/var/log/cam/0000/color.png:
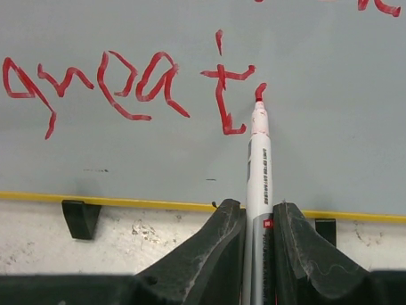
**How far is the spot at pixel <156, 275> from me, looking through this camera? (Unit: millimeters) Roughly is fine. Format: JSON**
{"value_mm": 78}

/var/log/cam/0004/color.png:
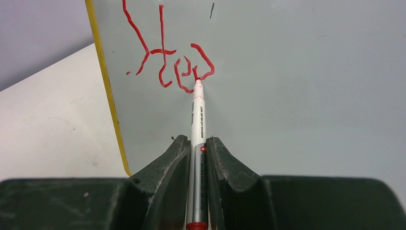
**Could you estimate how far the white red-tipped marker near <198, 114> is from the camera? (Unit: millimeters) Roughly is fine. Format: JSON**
{"value_mm": 161}

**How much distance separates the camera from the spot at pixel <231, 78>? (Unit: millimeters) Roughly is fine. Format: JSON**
{"value_mm": 192}

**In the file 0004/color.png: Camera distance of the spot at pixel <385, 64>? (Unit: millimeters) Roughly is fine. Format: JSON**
{"value_mm": 160}

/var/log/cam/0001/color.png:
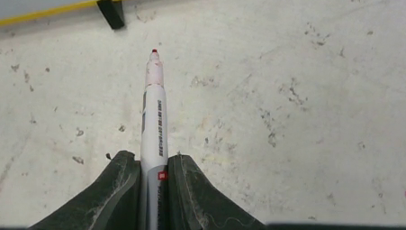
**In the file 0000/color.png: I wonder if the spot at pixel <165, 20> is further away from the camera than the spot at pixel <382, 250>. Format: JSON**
{"value": false}

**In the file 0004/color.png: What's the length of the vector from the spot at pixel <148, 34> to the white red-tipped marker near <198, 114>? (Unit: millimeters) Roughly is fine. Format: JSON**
{"value_mm": 83}

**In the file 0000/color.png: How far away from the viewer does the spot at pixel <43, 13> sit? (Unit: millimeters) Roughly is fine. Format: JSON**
{"value_mm": 189}

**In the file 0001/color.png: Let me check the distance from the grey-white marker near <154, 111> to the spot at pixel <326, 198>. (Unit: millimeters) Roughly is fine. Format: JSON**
{"value_mm": 192}

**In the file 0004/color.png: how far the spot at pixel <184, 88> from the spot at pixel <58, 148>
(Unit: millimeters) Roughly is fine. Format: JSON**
{"value_mm": 287}

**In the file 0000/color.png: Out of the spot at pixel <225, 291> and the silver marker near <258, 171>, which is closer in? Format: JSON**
{"value": "spot at pixel <225, 291>"}

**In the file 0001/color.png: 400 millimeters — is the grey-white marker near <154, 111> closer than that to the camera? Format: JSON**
{"value": true}

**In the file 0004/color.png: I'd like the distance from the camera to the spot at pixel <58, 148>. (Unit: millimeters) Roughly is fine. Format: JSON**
{"value_mm": 364}

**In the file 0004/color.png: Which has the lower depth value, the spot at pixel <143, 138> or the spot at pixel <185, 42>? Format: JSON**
{"value": "spot at pixel <185, 42>"}

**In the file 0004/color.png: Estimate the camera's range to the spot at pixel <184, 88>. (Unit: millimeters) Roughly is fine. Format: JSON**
{"value_mm": 206}

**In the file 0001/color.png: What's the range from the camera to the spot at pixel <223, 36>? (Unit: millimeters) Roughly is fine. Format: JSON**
{"value_mm": 345}

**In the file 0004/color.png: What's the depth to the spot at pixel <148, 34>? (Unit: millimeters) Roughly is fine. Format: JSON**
{"value_mm": 184}

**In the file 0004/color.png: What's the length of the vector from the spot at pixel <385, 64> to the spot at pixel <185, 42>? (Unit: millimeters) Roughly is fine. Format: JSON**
{"value_mm": 153}

